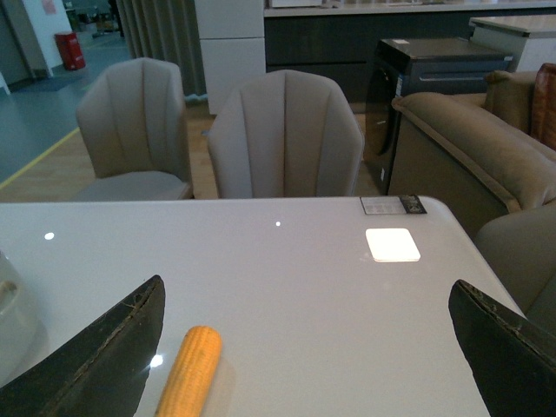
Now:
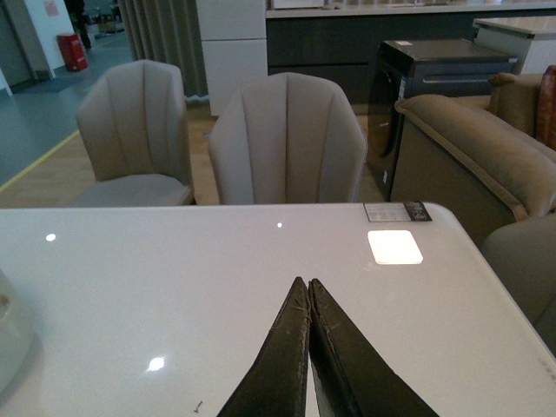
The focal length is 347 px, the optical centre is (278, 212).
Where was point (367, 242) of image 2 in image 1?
[363, 234]
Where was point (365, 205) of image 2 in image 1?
[361, 198]
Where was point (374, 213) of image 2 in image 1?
[370, 206]
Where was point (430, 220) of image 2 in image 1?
[425, 213]
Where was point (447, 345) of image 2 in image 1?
[441, 331]
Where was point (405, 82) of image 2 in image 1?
[402, 80]
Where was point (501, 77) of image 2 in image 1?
[497, 75]
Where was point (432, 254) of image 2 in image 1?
[427, 246]
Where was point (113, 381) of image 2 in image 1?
hidden
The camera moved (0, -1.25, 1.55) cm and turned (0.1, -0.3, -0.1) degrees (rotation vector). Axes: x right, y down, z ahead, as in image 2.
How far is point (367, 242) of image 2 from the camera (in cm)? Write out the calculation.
Match in image 1: (363, 234)
Lens distortion: small
With the camera's turn undone = (363, 234) rotated by (-0.1, 0.3, 0.1) degrees = (365, 235)
Parallax in y = 235 - 242 = -7 px, too small to triangulate
Estimated depth ≈ 69.6 cm
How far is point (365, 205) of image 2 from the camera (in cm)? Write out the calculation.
Match in image 1: (361, 198)
Lens distortion: small
With the camera's turn undone = (361, 198) rotated by (-0.1, 0.3, 0.1) degrees = (363, 199)
Parallax in y = 199 - 205 = -6 px, too small to triangulate
Estimated depth ≈ 81.3 cm
